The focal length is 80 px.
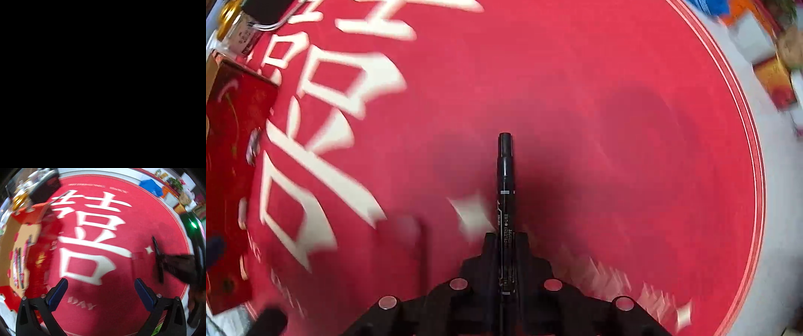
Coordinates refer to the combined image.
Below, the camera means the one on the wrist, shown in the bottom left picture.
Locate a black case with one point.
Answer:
(43, 190)

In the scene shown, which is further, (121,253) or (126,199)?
(126,199)

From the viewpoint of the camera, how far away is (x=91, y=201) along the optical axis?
0.196 metres

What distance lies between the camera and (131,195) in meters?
0.210

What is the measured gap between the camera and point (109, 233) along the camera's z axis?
0.181 metres

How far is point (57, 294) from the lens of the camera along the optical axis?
71mm

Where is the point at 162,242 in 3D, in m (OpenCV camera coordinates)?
(0.184, -0.042, 0.184)

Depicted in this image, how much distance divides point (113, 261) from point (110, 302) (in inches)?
3.71

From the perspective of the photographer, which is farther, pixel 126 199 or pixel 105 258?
pixel 126 199

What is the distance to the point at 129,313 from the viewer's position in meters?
0.153

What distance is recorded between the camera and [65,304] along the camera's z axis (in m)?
0.152

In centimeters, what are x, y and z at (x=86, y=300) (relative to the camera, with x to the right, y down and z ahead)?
(-3.4, 10.0, 15.6)

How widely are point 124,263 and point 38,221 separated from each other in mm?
197

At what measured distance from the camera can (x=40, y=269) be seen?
0.439ft

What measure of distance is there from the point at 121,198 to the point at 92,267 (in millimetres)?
236

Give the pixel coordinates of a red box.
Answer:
(32,245)

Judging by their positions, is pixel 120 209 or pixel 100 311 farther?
pixel 120 209

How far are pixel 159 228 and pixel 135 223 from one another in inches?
3.76

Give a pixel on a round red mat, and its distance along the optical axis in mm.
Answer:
[129, 222], 188 mm

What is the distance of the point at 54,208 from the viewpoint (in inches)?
7.50
